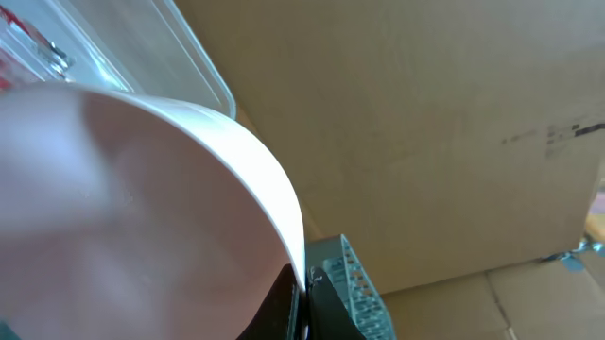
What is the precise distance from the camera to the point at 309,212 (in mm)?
877

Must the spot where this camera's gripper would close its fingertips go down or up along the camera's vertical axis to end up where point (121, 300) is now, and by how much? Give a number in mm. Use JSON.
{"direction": "down", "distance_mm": 26}

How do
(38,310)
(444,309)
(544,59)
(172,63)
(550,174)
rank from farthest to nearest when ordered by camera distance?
1. (444,309)
2. (550,174)
3. (544,59)
4. (172,63)
5. (38,310)

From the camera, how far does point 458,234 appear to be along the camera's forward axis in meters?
0.953

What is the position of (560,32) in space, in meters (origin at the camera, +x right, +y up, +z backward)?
(0.479, 0.259, -0.567)

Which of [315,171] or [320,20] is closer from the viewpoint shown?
[320,20]

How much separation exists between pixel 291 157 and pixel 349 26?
321 mm

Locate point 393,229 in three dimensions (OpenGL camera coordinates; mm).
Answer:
(274, -175, -933)

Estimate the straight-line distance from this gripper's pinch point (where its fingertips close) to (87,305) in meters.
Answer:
0.103

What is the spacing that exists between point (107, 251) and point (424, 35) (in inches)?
24.07

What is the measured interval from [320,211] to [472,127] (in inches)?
17.26

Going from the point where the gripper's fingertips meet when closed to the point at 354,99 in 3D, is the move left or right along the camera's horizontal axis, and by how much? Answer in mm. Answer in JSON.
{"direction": "right", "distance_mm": 109}

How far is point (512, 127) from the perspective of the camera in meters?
0.702

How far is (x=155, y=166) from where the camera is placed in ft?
0.458

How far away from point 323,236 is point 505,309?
67.6 centimetres

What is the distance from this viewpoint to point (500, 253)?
1.012 m

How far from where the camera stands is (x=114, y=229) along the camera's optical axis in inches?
5.66

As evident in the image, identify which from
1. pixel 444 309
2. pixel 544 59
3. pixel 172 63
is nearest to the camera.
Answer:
pixel 172 63

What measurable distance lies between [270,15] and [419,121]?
0.389 meters

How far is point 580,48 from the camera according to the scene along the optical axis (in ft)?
1.922

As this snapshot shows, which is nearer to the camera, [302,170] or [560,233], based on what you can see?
[302,170]

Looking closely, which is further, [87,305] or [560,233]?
[560,233]

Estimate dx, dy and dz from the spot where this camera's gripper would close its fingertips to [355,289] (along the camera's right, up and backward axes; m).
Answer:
(0.149, -0.299, -0.768)

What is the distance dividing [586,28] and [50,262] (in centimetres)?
82.2

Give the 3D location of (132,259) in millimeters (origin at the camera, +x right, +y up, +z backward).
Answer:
(-82, -42, -147)

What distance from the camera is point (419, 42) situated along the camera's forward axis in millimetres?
583

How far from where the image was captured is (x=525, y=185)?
0.821m
